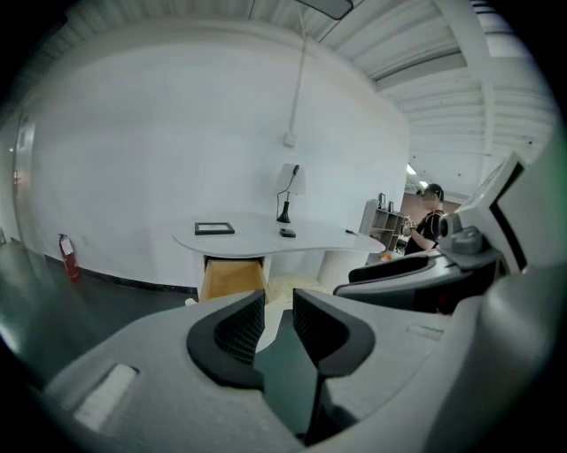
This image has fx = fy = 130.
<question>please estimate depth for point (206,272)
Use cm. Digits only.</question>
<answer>45.7</answer>
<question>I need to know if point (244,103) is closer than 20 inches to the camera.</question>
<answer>no</answer>
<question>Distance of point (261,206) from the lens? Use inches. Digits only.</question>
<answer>38.5</answer>
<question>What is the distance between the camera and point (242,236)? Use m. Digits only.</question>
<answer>0.521</answer>
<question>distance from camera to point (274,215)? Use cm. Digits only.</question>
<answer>102.9</answer>
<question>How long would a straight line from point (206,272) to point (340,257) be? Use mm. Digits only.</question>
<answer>722</answer>
